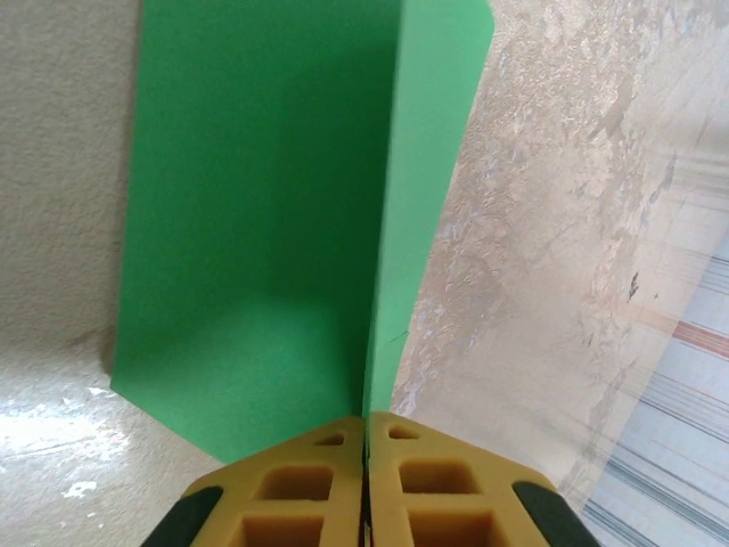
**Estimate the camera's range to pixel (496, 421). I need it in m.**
0.256

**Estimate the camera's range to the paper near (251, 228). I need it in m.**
0.093

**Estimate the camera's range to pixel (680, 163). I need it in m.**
0.333

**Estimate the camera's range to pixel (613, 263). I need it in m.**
0.304

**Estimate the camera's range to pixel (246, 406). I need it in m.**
0.105

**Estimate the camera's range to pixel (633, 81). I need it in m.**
0.222

